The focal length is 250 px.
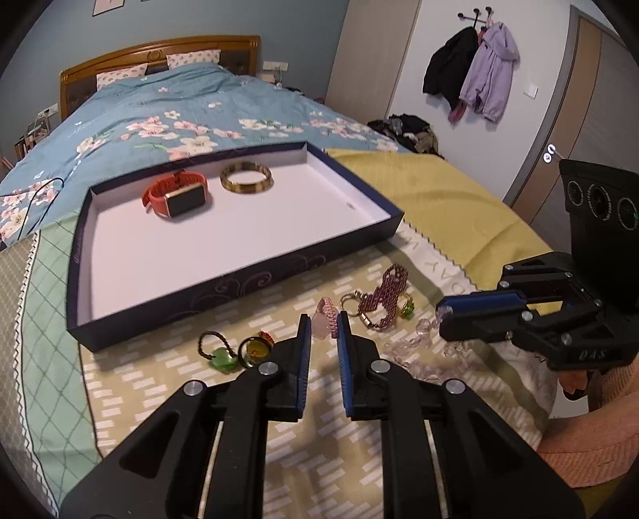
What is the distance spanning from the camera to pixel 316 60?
1927 mm

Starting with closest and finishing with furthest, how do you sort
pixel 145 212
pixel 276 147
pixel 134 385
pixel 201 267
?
pixel 134 385 → pixel 201 267 → pixel 145 212 → pixel 276 147

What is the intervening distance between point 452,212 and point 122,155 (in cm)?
63.7

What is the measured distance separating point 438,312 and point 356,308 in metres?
0.07

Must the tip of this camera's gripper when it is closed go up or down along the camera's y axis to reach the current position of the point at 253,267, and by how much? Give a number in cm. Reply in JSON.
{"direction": "up", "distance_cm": 2.8}

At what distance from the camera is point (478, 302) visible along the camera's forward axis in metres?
0.12

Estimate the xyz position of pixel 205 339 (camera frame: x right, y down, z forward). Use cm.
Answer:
(-7.6, 5.3, 14.0)

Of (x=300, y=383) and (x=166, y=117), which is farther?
(x=166, y=117)

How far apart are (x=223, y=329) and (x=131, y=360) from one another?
0.233ft

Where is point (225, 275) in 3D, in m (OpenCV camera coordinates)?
(-0.059, 0.011, 0.141)

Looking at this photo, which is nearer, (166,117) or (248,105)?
(166,117)

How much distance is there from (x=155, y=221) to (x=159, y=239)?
0.03 meters

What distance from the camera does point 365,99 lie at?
1.91 meters

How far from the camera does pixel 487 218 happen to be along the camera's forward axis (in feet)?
1.16

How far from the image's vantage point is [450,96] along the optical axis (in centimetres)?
116.0

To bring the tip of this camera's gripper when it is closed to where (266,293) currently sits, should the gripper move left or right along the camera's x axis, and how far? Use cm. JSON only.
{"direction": "left", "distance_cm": 4.1}

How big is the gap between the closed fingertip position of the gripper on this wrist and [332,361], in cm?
3.8

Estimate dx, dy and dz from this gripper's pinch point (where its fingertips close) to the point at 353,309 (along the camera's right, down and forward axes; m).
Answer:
(0.024, 0.005, 0.051)

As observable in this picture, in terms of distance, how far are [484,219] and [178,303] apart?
0.43 m

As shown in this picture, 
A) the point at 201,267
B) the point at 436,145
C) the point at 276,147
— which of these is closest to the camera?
the point at 201,267

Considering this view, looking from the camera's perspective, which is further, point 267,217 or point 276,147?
point 276,147

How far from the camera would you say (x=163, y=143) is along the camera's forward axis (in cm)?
42.0

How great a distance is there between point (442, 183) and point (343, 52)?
7.957 ft

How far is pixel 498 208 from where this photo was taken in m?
0.40

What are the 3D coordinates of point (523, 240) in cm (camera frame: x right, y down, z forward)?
(36.7, -3.0, 33.7)

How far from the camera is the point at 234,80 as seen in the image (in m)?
1.33

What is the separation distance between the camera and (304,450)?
0.344 ft
